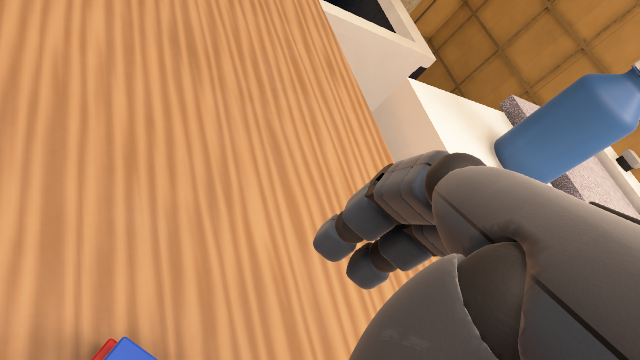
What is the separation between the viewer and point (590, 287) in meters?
0.054

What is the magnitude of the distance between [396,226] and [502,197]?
0.276 feet

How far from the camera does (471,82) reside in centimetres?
244.4

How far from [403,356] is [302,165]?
15.18 inches

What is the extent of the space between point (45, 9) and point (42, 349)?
0.290m

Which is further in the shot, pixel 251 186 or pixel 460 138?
pixel 460 138

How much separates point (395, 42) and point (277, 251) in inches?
51.88

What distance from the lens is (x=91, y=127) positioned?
329mm

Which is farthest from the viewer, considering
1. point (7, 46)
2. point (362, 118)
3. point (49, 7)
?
point (362, 118)

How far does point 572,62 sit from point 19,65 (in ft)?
7.503

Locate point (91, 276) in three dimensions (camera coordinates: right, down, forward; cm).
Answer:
(-14.5, 6.1, 26.8)

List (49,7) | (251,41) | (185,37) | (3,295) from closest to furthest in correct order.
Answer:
(3,295), (49,7), (185,37), (251,41)

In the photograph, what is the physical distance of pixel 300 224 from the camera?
40.0 centimetres

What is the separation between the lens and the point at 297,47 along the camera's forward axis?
0.591 meters

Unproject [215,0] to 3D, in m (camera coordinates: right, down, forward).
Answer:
(-0.132, -0.227, 0.536)

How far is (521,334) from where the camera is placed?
0.197ft

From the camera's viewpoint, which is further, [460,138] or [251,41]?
[460,138]

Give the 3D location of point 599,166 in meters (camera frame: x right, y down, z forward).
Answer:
(0.584, -0.028, 0.885)

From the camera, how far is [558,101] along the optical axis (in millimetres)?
591

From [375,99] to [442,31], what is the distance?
45.79 inches

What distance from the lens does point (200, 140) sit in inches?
15.23

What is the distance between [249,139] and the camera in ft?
1.398

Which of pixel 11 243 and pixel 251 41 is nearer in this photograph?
pixel 11 243
